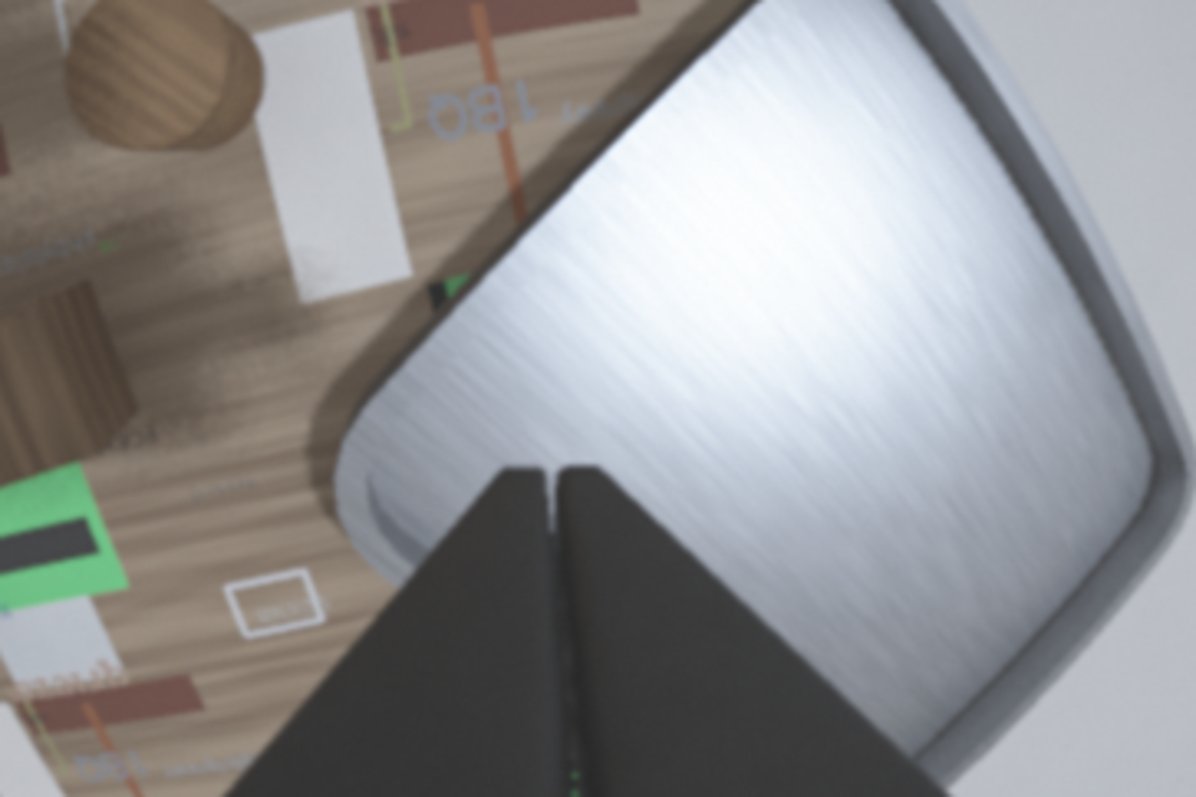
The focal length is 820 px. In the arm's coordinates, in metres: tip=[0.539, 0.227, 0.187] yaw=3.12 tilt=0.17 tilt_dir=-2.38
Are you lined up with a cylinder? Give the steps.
Cylinder: pixel (163, 70)
Going straight down, the gripper lands at: (473, 326)
Offset right in the picture ≈ -0.058 m
Offset up in the picture ≈ 0.058 m
Picture right, in the arm's axes = (cos(yaw), sin(yaw)) = (cos(3.12), sin(3.12)) = (-1.000, 0.022)
Picture up, in the arm's axes = (-sin(yaw), cos(yaw)) = (-0.022, -1.000)
Move = offset right × picture right + offset up × picture up = -0.058 × (-1.000, 0.022) + 0.058 × (-0.022, -1.000) = (0.057, -0.059) m
Target = tip + move = (0.539, 0.227) + (0.057, -0.059) = (0.596, 0.168) m
Distance to move = √(0.057² + (-0.059)²) = 0.082 m
Lined up (within 0.02 m)? 0.082 ≥ 0.02, so no
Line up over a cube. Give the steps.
Cube: pixel (31, 390)
Going straight down, the gripper lands at: (473, 326)
Offset right in the picture ≈ -0.095 m
Offset up in the picture ≈ -0.002 m
Picture right, in the arm's axes = (cos(yaw), sin(yaw)) = (cos(3.12), sin(3.12)) = (-1.000, 0.022)
Picture up, in the arm's axes = (-sin(yaw), cos(yaw)) = (-0.022, -1.000)
Move = offset right × picture right + offset up × picture up = -0.095 × (-1.000, 0.022) + (-0.002) × (-0.022, -1.000) = (0.095, 0.000) m
Target = tip + move = (0.539, 0.227) + (0.095, 0.000) = (0.634, 0.227) m
Distance to move = √(0.095² + 0.000²) = 0.095 m
Lined up before the move (within 0.02 m)? 0.095 ≥ 0.02, so no
